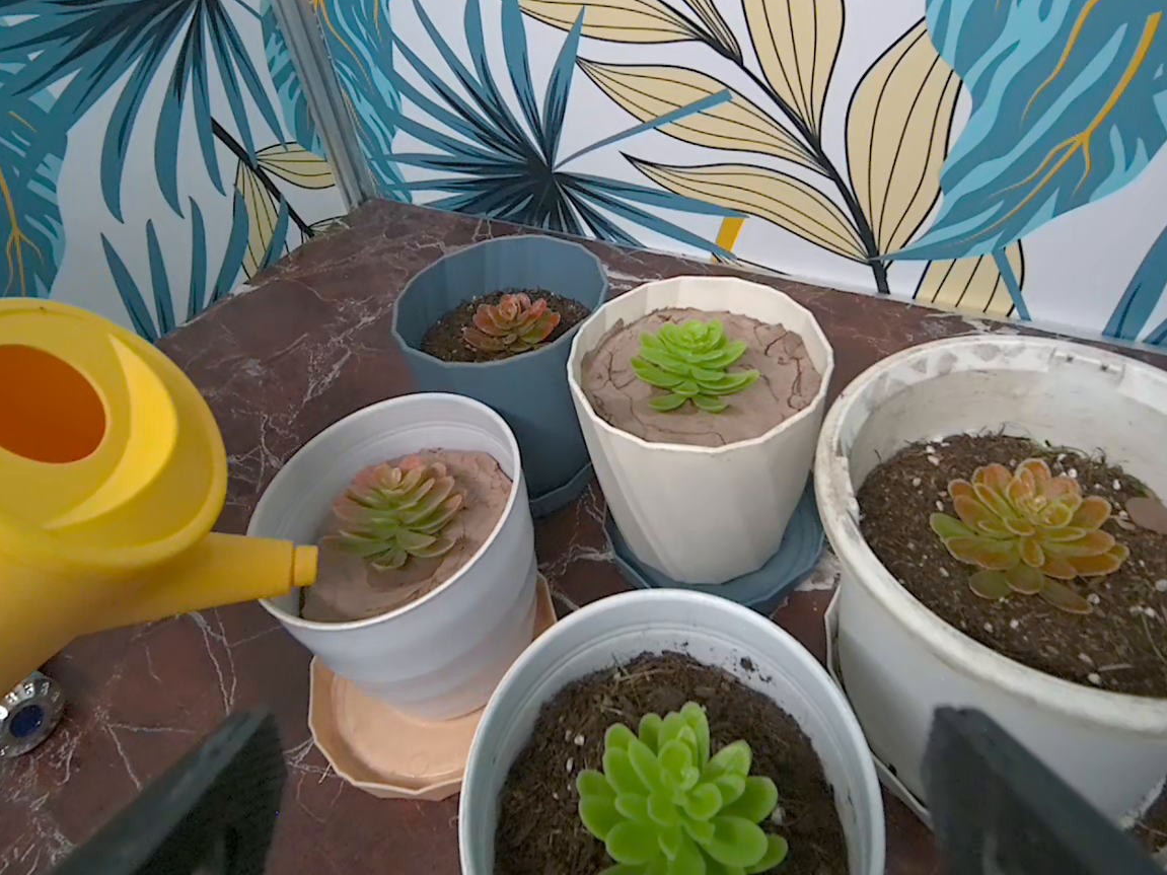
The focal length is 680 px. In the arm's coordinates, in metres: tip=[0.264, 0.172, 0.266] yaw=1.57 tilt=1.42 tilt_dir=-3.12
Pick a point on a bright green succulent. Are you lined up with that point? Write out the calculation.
Bright green succulent: at (677, 807)
Where the gripper would land if it went straight down: below the picture
Error right in the picture: about 0.007 m
Error up in the picture: about 0.047 m
Picture right, in the arm's axes = (cos(yaw), sin(yaw)) = (cos(1.57), sin(1.57)) = (0.001, 1.000)
Picture up, in the arm's axes = (-sin(yaw), cos(yaw)) = (-1.000, 0.001)
Move = error right * picture right + error up * picture up = 0.007 * (0.001, 1.000) + 0.047 * (-1.000, 0.001) = (-0.047, 0.007) m
Target = tip + move = (0.264, 0.172) + (-0.047, 0.007) = (0.217, 0.179) m
Length of the move = sqrt((-0.047)^2 + 0.007^2) = 0.048 m
Lined up (within 0.02 m)? 0.048 >= 0.02, so no
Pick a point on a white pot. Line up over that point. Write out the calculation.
White pot: at (423, 629)
Where the gripper would land if it went straight down: below the picture
Error right in the picture: about -0.095 m
Error up in the picture: about 0.124 m
Picture right, in the arm's axes = (cos(yaw), sin(yaw)) = (cos(1.57), sin(1.57)) = (0.001, 1.000)
Picture up, in the arm's axes = (-sin(yaw), cos(yaw)) = (-1.000, 0.001)
Move = error right * picture right + error up * picture up = -0.095 * (0.001, 1.000) + 0.124 * (-1.000, 0.001) = (-0.124, -0.095) m
Target = tip + move = (0.264, 0.172) + (-0.124, -0.095) = (0.140, 0.077) m
Length of the move = sqrt((-0.124)^2 + (-0.095)^2) = 0.156 m
Lined up already (within 0.02 m)? 0.156 >= 0.02, so no
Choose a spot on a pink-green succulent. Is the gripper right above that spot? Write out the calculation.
Pink-green succulent: at (395, 510)
Where the gripper would land if it went straight down: below the picture
Error right in the picture: about -0.116 m
Error up in the picture: about 0.176 m
Picture right, in the arm's axes = (cos(yaw), sin(yaw)) = (cos(1.57), sin(1.57)) = (0.001, 1.000)
Picture up, in the arm's axes = (-sin(yaw), cos(yaw)) = (-1.000, 0.001)
Move = error right * picture right + error up * picture up = -0.116 * (0.001, 1.000) + 0.176 * (-1.000, 0.001) = (-0.176, -0.116) m
Target = tip + move = (0.264, 0.172) + (-0.176, -0.116) = (0.088, 0.056) m
Length of the move = sqrt((-0.176)^2 + (-0.116)^2) = 0.211 m
Lined up (within 0.02 m)? 0.211 >= 0.02, so no
